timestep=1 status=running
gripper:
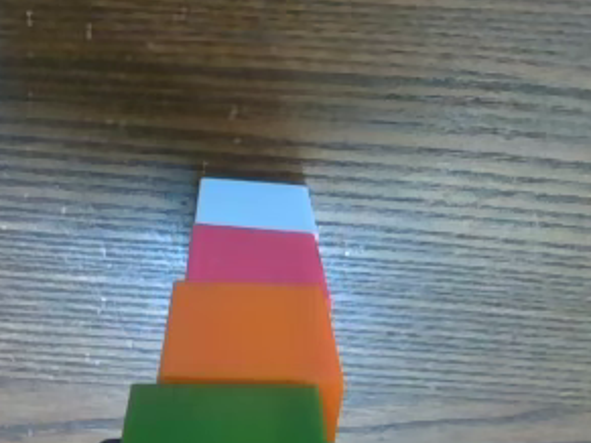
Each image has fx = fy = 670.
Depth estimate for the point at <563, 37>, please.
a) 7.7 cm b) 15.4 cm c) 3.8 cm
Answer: b)
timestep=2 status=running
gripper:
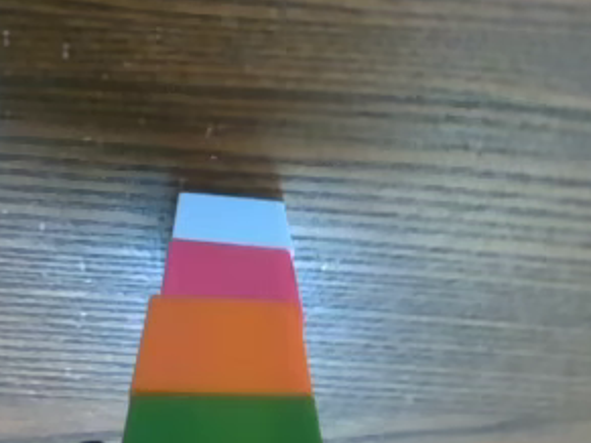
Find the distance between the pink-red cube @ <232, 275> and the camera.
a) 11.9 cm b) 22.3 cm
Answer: a)
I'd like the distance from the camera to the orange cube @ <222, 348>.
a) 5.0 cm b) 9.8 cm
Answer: b)
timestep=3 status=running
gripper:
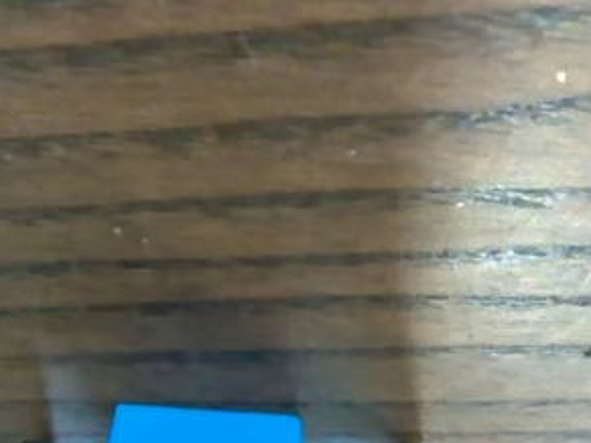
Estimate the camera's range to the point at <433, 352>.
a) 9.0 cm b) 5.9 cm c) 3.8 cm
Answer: a)
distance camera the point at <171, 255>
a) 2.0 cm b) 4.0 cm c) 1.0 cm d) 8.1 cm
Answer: d)
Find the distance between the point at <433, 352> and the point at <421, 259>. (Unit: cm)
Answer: 1.5 cm
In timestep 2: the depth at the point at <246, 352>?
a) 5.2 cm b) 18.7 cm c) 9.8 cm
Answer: c)
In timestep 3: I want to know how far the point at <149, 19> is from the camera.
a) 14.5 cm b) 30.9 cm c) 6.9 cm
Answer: c)
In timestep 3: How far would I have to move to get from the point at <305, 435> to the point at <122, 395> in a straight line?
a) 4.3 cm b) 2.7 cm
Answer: b)
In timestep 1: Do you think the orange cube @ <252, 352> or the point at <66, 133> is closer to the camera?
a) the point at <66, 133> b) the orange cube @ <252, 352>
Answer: b)
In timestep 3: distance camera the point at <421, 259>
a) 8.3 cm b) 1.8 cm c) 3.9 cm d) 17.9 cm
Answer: a)
